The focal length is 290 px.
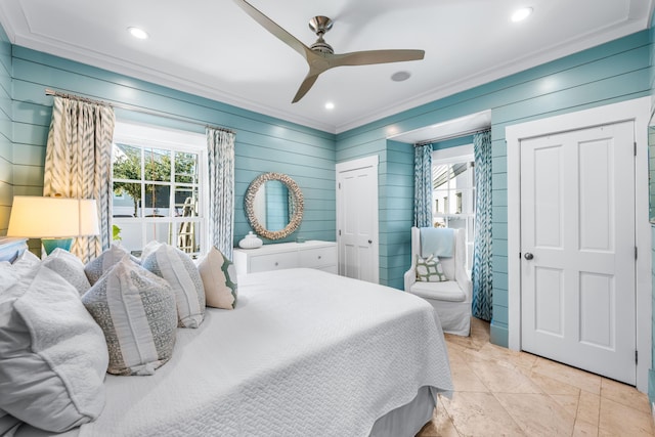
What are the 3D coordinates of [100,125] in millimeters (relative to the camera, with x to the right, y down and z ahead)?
(-1950, -801, 2504)

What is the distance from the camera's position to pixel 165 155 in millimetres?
3146

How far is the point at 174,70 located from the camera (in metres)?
2.76

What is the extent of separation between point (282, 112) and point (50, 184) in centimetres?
247

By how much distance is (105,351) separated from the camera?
933mm

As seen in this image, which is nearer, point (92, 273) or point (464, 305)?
point (92, 273)

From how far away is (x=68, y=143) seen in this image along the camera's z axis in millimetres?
2350

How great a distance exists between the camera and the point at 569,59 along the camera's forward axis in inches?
93.2

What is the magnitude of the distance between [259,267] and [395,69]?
2.47 m

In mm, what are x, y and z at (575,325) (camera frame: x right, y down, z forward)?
(2034, 881, 2385)

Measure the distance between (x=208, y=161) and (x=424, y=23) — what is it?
243 cm

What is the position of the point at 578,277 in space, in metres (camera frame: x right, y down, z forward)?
(2.05, 0.48, 2.37)

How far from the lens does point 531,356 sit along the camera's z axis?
258cm

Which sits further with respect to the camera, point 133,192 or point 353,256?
point 353,256

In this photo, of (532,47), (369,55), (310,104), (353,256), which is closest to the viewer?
(369,55)

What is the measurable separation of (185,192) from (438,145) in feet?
10.8

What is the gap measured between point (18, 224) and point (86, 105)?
1234 millimetres

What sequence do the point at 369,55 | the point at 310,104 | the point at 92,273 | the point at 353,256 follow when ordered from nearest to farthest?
the point at 92,273, the point at 369,55, the point at 310,104, the point at 353,256

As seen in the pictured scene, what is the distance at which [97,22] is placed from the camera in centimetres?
209

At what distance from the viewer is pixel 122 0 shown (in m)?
1.89

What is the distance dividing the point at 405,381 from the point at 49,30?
338cm

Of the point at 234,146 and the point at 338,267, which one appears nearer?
the point at 234,146

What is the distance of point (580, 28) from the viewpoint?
7.06 ft
